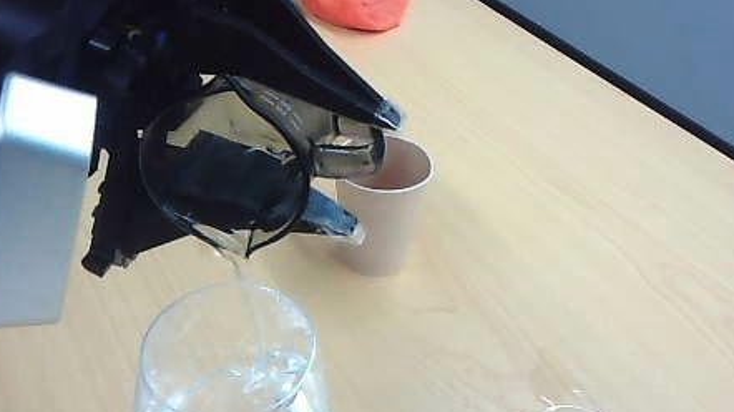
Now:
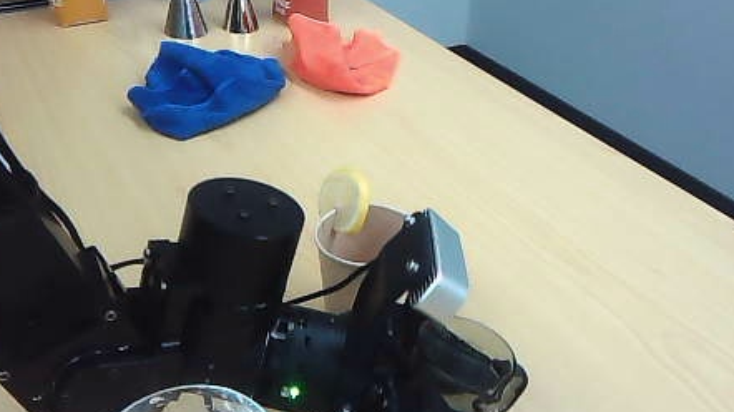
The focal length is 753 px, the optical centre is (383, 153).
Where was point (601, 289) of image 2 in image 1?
[602, 222]
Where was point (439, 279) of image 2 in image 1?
moved
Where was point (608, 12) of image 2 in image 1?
out of view
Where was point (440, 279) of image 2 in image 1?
moved
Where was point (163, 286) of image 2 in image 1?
moved
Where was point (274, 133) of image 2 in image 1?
hidden
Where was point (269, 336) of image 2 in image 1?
moved
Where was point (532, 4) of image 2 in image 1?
out of view
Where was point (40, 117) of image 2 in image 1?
hidden
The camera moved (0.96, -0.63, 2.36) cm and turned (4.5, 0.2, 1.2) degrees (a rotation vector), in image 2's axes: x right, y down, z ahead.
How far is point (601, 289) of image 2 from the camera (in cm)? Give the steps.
Same point in image 1: (602, 222)
Lens distortion: small
With the camera's turn undone = (602, 222) rotated by (-4.5, -0.2, -1.2) degrees = (603, 277)
Shift in y = 277 − 289 = -12 px
Pixels from centre = 277 − 153 = 124 px
Depth = (focal length × move down − pixels from centre × move ahead) / shift = (753 × (-0.63) − 124 × 2.36) / (-12) = (-474.39 − 292.64) / (-12) = -767.03 / (-12) = 63.9 cm
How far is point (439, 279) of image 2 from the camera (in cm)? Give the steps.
Same point in image 1: it moved, so can't triangulate
Depth by eye ≈ 36.5 cm
